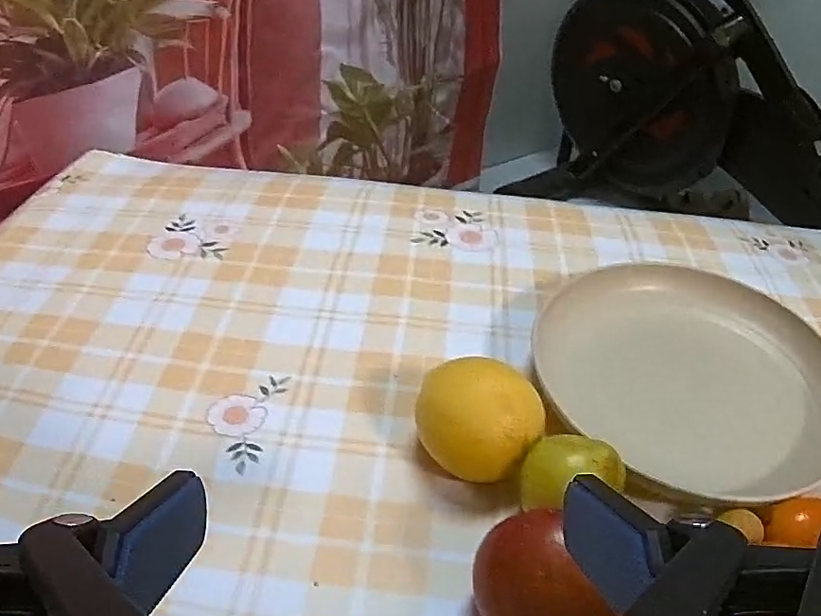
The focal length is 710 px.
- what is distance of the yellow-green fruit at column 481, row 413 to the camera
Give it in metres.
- 0.304 m
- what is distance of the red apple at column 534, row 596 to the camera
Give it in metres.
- 0.229 m
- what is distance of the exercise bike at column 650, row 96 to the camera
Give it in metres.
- 1.355 m
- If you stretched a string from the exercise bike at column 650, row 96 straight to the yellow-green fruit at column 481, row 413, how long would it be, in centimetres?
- 127.5 cm
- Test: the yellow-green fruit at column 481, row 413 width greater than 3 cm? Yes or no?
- yes
